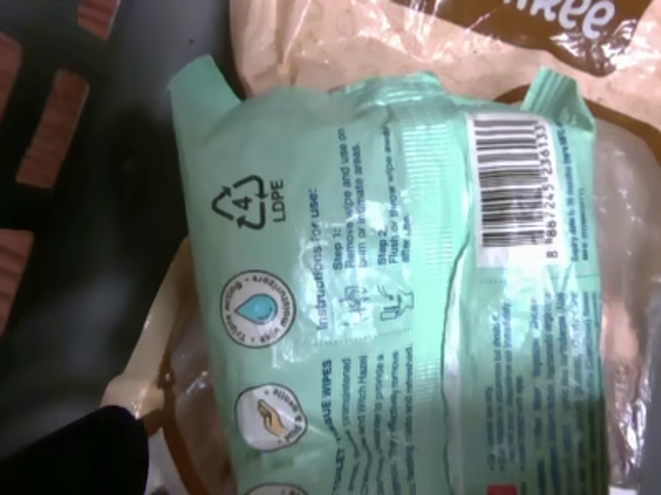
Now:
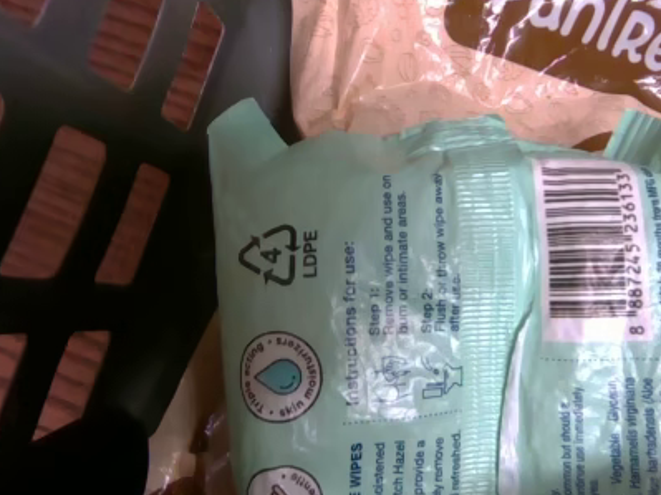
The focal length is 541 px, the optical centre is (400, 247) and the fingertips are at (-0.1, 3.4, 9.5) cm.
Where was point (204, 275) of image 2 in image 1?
[130, 187]
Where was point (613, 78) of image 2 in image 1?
[531, 35]
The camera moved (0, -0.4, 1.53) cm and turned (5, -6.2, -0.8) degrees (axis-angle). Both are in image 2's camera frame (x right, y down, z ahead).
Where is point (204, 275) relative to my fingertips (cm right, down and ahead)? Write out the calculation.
In image 1: (130, 187)
Lens distortion: too large to triangulate
Estimated depth ≈ 13.4 cm
Right of the camera = (x − centre x) × depth / focal length = (204 − 400) × 13.4 / 541 = -4.9 cm
Down from the camera = (y − centre y) × depth / focal length = (275 − 247) × 13.4 / 541 = 0.7 cm
Offset = (right, down, depth) − fingertips = (-4.9, 0.7, 13.4) − (-0.1, 3.4, 9.5) = (-4.8, -2.7, 3.9) cm
Is that point where the fingertips would close? no
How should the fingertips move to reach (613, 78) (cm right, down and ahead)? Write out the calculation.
In image 1: (531, 35)
Lens distortion: small, but the shift is too small to rely on once the turn is undone
Estimated depth ≈ 12.5 cm
Right of the camera = (x − centre x) × depth / focal length = (613 − 400) × 12.5 / 541 = 4.9 cm
Down from the camera = (y − centre y) × depth / focal length = (78 − 247) × 12.5 / 541 = -3.9 cm
Offset = (right, down, depth) − fingertips = (4.9, -3.9, 12.5) − (-0.1, 3.4, 9.5) = (5.0, -7.3, 3.0) cm
Is that point where the fingertips would close? no
